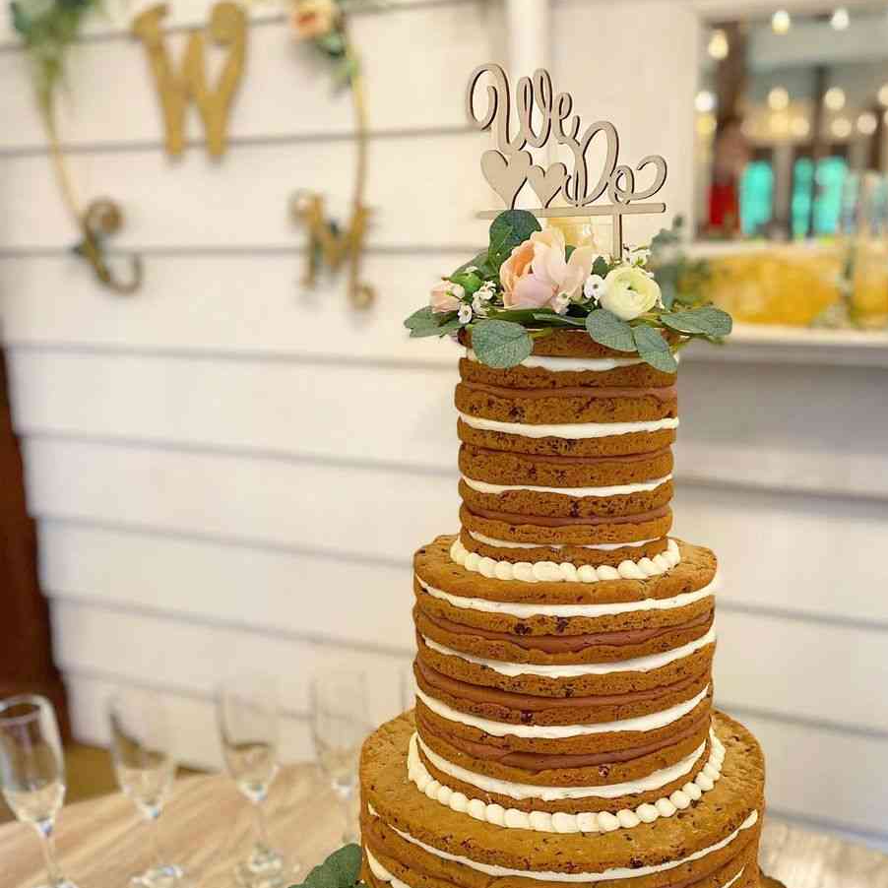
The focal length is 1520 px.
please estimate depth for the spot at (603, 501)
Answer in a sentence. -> By my estimate, the spot at (603, 501) is 99.8 cm from the camera.
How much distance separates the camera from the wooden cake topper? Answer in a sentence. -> From where the picture was taken, the wooden cake topper is about 101.9 cm away.
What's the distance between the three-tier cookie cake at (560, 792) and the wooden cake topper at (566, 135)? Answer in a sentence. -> The direct distance between the three-tier cookie cake at (560, 792) and the wooden cake topper at (566, 135) works out to 44.1 cm.
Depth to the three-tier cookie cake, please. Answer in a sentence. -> Relative to the camera, the three-tier cookie cake sits at a depth of 102.2 cm.
